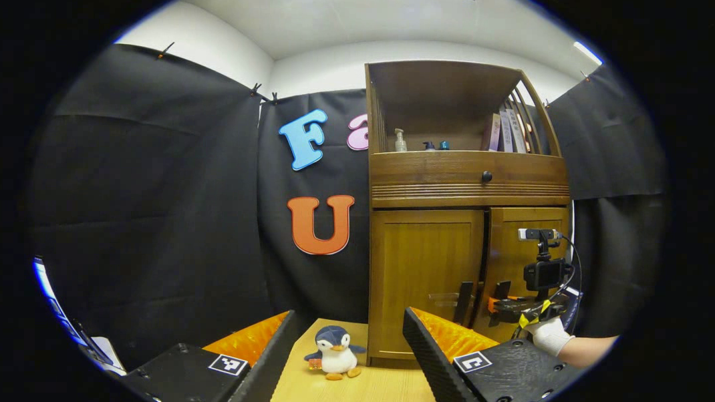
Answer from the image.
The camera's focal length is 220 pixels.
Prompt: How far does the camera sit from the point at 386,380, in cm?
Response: 37.4

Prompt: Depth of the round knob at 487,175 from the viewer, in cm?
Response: 37.3

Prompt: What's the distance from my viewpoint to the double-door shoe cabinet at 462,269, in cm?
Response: 39.5

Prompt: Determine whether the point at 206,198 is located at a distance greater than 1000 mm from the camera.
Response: No.

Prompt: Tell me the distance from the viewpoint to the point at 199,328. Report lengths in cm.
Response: 56.4

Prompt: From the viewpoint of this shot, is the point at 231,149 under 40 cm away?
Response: No.

